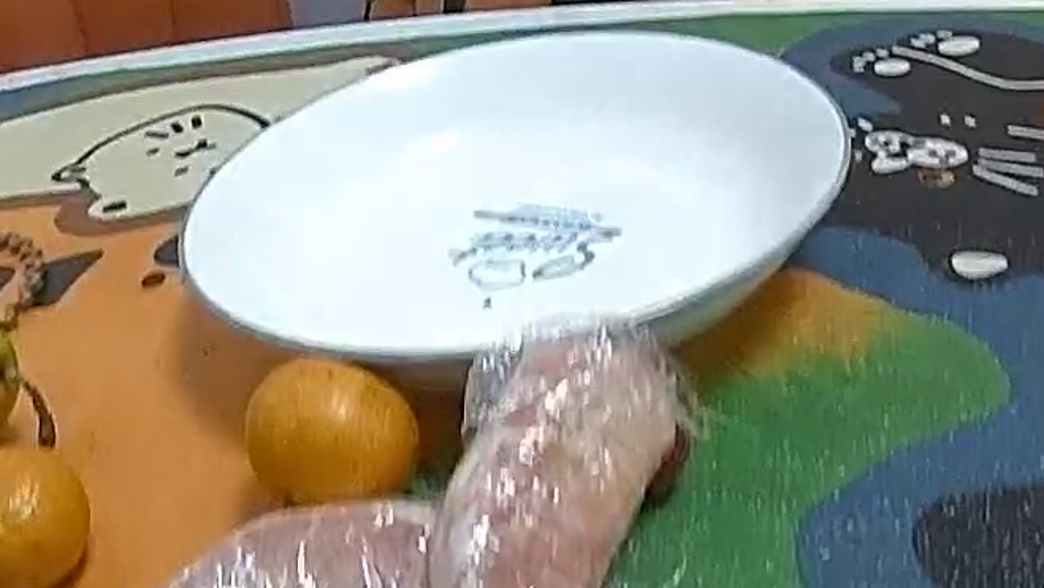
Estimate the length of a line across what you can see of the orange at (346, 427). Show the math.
Actual size ≈ 4.3 cm
Endpoints: (242, 435), (417, 423)
Size in the image = √((417 − 242)² + (435 − 423)²) = 175 px
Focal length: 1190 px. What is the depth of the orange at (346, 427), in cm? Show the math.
Distance = focal length × actual size / size in the image = 1190 × 4.3 / 175 = 29.2 cm
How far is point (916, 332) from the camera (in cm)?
30.7
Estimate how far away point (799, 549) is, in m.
0.254
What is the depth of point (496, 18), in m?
0.598
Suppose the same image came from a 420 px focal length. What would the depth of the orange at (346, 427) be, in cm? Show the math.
Distance = focal length × actual size / size in the image = 420 × 4.3 / 175 = 10.3 cm
